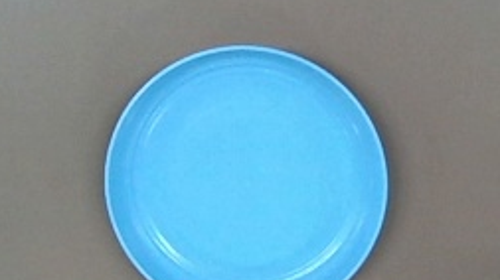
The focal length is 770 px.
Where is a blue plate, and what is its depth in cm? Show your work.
Position in the image: (244, 160)
Edge pixels: (105, 182), (386, 182)
Size in the image = 386 - 105 = 281 px
True size ≈ 20.0 cm
Distance = focal length × true size / size in the image = 770 × 20.0 / 281 = 54.8 cm
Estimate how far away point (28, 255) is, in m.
0.577
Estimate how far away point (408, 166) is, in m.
0.557
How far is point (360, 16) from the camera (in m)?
0.533
